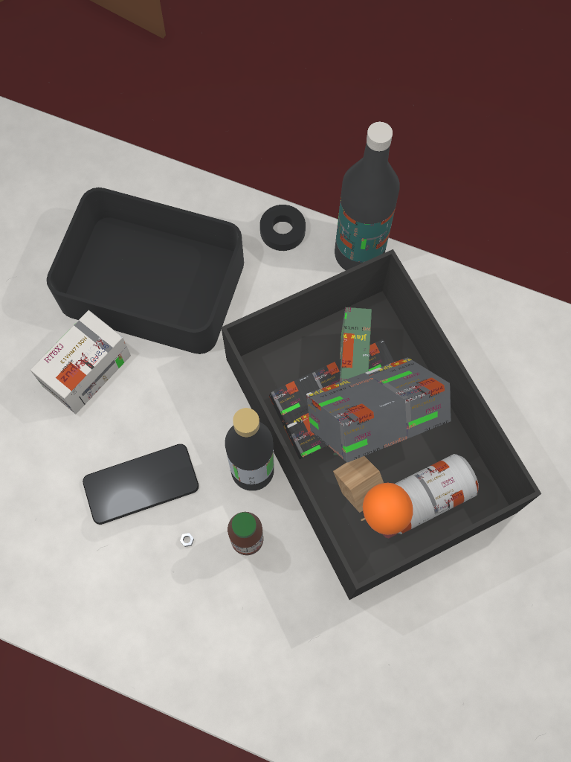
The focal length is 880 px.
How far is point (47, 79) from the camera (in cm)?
243.6
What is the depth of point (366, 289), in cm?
127.4
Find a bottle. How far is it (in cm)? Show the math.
Pixel: (245, 533)
Edge pixels: (228, 533), (262, 533)
Size in pixels = 262 − 228 = 34 px
True size ≈ 4.3 cm
Depth = focal length × true size / size in pixels = 880 × 4.3 / 34 = 111.3 cm
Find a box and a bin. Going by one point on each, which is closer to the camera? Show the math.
Box: pixel (81, 362), depth ≈ 119.8 cm
Bin: pixel (148, 269), depth ≈ 132.2 cm
Comparison: 119.8 < 132.2
Closer: box
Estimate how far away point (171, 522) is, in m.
1.196
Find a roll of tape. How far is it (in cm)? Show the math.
Pixel: (282, 216)
Edge pixels: (260, 227), (305, 227)
Size in pixels = 305 − 260 = 45 px
True size ≈ 6.7 cm
Depth = focal length × true size / size in pixels = 880 × 6.7 / 45 = 131.0 cm
